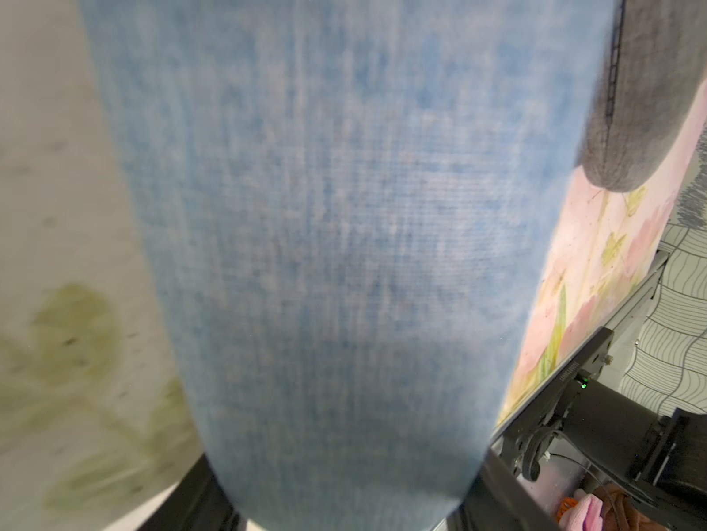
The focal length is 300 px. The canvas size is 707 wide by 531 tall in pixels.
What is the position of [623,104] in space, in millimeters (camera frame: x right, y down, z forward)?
(114, -64, 127)

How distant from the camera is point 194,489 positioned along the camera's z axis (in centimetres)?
7.0

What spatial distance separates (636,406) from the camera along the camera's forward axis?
281 millimetres

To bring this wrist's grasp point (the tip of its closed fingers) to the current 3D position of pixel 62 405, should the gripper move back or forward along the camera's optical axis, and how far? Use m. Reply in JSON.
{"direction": "back", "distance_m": 0.030}

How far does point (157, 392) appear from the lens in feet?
0.254

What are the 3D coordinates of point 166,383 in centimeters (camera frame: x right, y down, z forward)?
(-5.0, 2.9, 7.8)

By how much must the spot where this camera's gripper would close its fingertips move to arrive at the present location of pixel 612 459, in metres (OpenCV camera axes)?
(0.228, 0.110, 0.172)

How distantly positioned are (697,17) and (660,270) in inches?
20.39

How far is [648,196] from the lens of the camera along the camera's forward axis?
0.294m

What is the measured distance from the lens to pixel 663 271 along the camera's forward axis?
1.587 feet

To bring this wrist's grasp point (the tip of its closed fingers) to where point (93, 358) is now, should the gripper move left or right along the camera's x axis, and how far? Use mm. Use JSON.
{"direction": "left", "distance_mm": 57}

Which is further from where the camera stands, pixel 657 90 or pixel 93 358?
pixel 657 90

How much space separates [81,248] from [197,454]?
67mm

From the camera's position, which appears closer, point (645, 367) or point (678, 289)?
point (678, 289)

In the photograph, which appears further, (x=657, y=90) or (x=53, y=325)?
(x=657, y=90)

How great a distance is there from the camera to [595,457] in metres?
0.279

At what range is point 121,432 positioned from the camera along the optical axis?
0.075 m

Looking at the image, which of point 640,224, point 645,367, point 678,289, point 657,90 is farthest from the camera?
point 645,367

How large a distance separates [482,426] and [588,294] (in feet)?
0.946

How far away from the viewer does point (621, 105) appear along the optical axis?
0.420 feet

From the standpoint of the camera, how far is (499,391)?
0.206 feet

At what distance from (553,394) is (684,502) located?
3.77 inches

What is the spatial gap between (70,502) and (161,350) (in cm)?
4.2

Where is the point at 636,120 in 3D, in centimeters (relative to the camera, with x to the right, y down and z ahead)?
(12.3, -5.9, 13.0)

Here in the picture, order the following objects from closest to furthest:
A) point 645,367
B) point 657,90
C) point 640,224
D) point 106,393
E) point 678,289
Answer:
point 106,393, point 657,90, point 640,224, point 678,289, point 645,367

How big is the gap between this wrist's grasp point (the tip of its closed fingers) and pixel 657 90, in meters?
0.172
